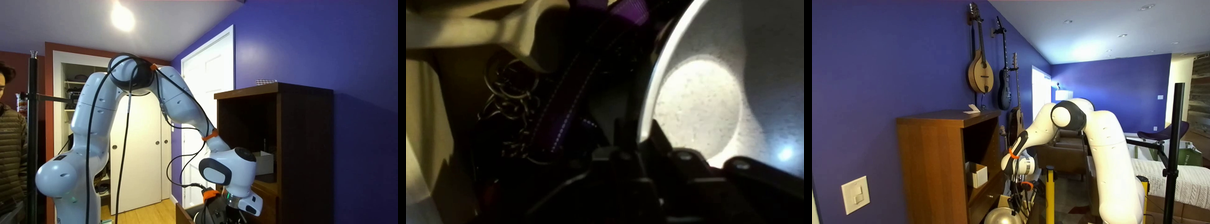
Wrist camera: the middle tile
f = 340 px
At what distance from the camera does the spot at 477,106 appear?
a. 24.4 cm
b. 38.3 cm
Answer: a
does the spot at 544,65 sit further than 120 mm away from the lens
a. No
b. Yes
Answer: b
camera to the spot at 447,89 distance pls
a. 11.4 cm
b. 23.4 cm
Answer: b
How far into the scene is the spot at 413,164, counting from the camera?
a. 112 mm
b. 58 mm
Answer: a
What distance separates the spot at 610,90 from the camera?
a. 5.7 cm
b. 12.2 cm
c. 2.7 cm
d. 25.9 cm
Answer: d
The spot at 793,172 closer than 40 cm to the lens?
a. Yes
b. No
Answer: a
